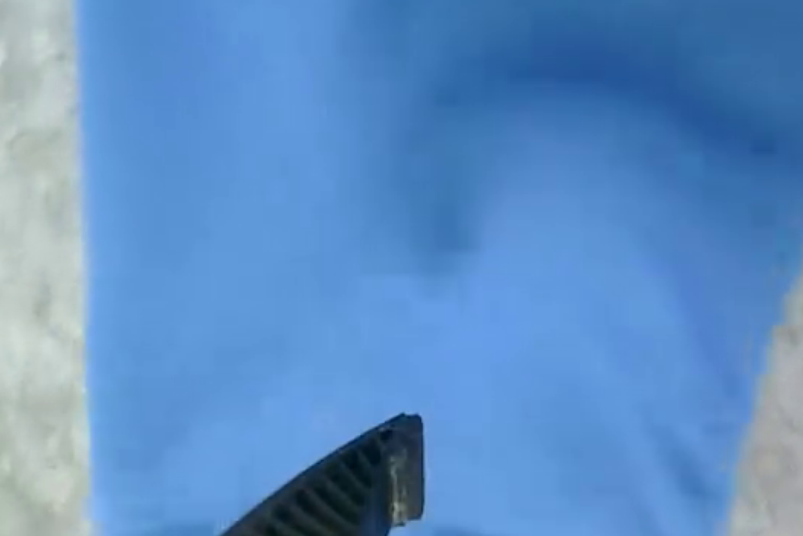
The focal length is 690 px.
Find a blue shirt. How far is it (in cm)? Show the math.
Pixel: (474, 188)
Endpoints: (87, 325), (771, 325)
Size in the image = 771 - 87 = 684 px
Physical size ≈ 17.2 cm
Distance = focal length * physical size / size in the image = 690 * 17.2 / 684 = 17.4 cm
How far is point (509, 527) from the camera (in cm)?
19.9
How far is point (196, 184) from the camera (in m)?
0.161
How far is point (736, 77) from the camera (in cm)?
14.8
